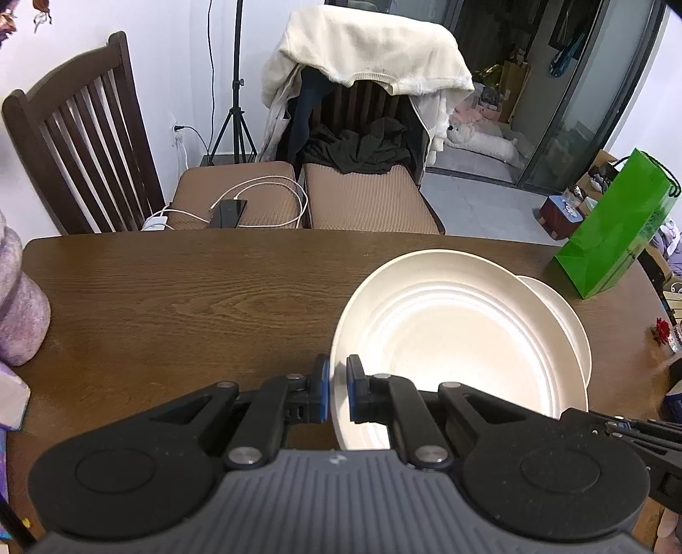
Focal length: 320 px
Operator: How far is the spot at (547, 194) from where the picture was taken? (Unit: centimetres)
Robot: Approximately 224.1 cm
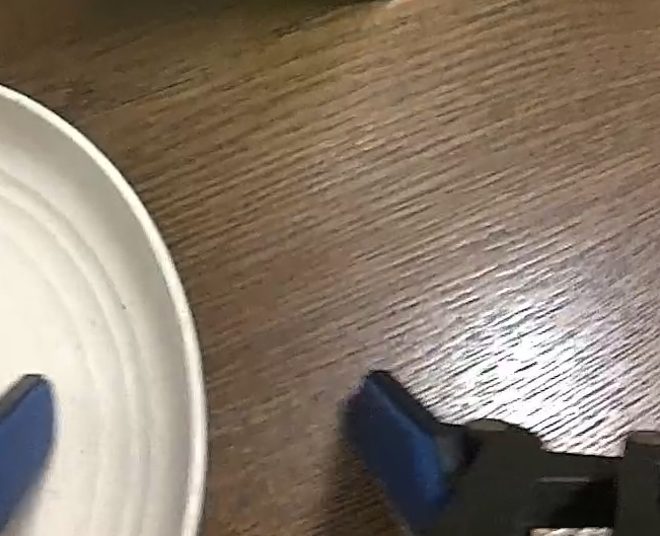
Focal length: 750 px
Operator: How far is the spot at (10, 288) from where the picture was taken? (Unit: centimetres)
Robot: Approximately 17.0 cm
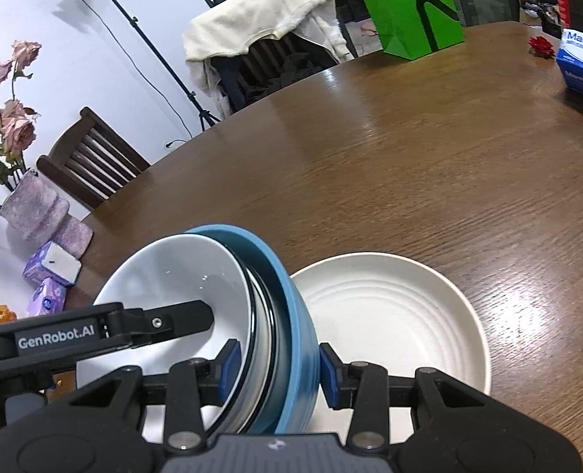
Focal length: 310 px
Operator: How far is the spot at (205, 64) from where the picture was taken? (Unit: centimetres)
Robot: Approximately 114.3 cm
